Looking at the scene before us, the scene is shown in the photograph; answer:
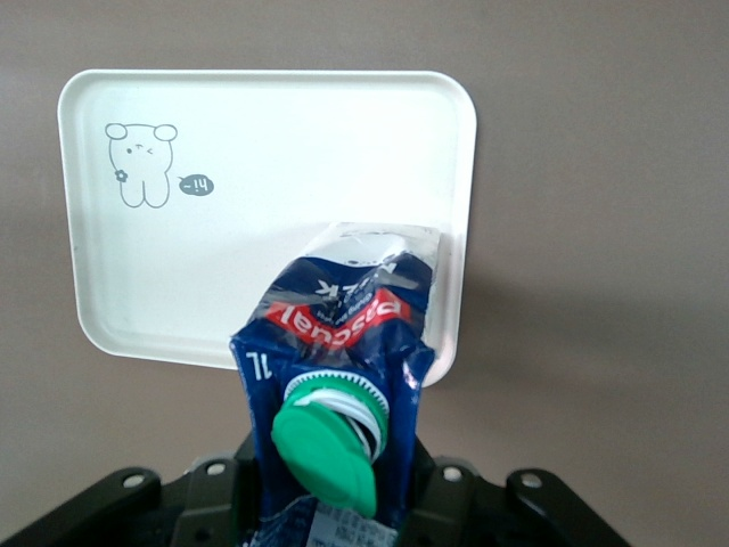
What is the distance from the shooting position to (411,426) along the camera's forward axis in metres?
0.119

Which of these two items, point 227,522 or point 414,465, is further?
point 414,465

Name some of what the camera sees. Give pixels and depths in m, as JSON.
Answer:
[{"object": "tray", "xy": [228, 228], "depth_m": 0.327}, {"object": "green cap", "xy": [325, 446], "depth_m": 0.107}, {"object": "milk", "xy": [342, 329], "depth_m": 0.130}]

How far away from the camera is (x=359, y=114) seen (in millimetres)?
297

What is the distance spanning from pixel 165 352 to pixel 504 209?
28.2 centimetres

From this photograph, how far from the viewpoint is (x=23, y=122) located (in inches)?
13.40

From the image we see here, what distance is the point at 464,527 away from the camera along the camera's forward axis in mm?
97

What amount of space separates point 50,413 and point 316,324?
0.387 metres

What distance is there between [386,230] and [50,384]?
12.91 inches

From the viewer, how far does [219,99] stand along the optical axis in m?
0.311

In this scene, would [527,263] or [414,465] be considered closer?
[414,465]

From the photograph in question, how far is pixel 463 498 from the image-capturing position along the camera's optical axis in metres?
0.106

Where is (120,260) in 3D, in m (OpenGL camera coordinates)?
(-0.196, 0.012, -0.348)

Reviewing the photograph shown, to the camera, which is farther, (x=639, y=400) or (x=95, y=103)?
(x=95, y=103)

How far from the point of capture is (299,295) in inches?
5.57

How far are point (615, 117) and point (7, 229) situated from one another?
18.33 inches

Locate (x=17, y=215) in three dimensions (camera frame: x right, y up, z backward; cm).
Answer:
(-28.6, 4.9, -35.7)

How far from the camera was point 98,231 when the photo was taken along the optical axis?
0.346m
